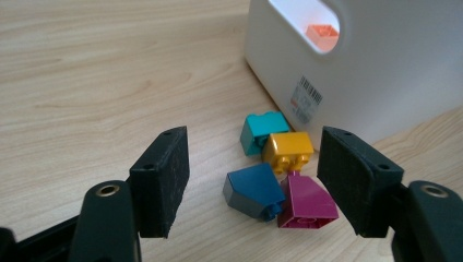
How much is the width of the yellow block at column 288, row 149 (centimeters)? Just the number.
4.0
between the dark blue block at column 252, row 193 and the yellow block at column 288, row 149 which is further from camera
yellow block
